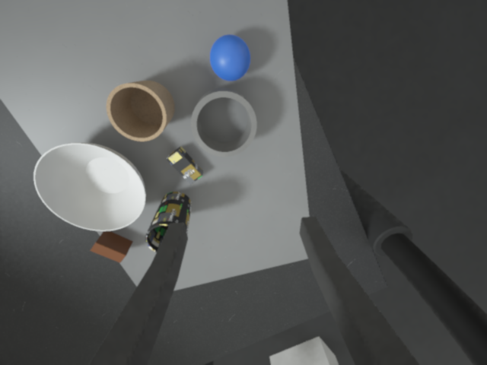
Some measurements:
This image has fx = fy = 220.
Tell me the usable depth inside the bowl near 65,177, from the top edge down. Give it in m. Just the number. 0.05
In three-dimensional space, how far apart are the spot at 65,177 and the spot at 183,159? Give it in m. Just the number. 0.19
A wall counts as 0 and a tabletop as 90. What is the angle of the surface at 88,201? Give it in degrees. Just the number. 45
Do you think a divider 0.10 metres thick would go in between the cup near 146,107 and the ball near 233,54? No
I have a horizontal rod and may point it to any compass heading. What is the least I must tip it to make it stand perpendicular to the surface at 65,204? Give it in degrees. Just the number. 30
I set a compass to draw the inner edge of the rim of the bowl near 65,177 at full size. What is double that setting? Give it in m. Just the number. 0.15
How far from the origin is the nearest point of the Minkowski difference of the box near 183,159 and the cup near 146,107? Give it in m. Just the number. 0.04
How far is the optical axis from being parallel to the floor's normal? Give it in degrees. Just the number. 29
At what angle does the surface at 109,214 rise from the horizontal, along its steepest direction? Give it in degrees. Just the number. 51
